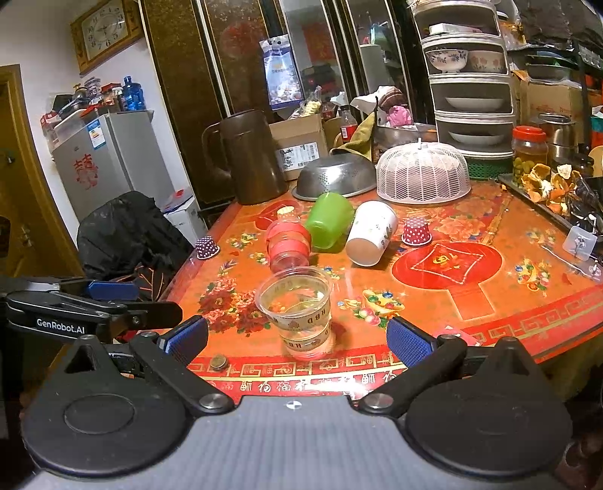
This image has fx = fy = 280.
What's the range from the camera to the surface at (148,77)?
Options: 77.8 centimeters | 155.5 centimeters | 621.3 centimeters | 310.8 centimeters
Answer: 155.5 centimeters
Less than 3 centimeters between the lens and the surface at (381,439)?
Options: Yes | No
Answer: No
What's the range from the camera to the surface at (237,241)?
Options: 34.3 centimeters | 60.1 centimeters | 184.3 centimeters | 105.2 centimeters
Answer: 60.1 centimeters
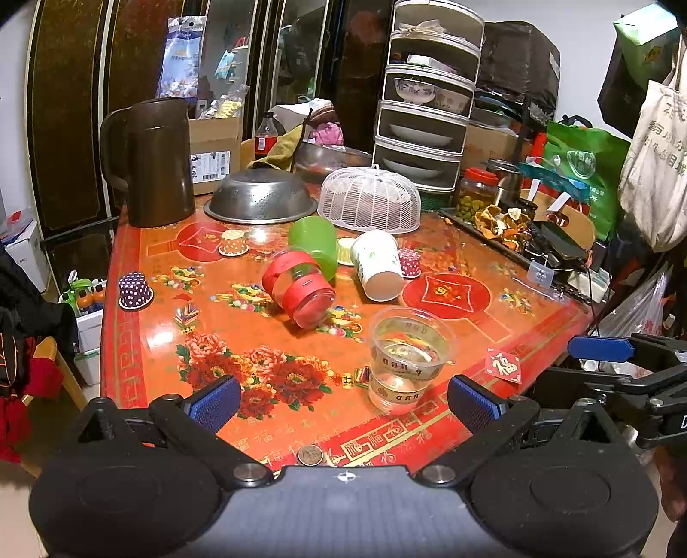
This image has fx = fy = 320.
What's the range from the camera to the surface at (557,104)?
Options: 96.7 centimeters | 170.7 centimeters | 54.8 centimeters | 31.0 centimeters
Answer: 96.7 centimeters
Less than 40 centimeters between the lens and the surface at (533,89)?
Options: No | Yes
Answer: No
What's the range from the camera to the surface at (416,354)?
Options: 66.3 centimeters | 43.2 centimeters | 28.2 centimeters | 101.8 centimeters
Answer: 28.2 centimeters
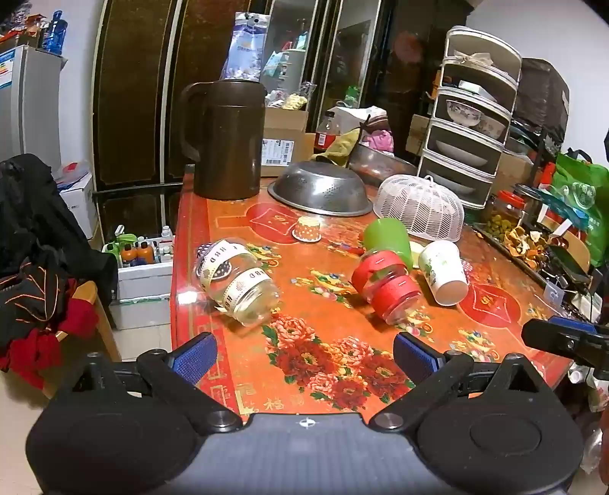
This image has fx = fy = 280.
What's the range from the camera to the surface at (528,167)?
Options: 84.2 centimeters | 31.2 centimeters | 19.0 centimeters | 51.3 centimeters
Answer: 84.2 centimeters
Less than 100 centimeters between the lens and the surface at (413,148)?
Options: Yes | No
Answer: No
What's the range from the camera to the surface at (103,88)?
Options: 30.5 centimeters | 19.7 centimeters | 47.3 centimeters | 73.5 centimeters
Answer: 73.5 centimeters
